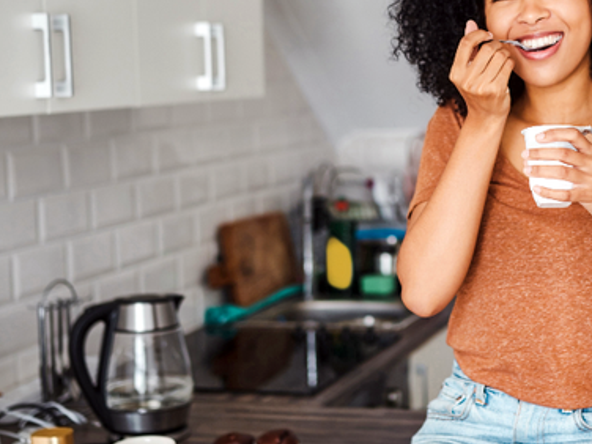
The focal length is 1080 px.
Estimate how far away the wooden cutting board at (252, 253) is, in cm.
294.1
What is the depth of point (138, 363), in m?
1.848
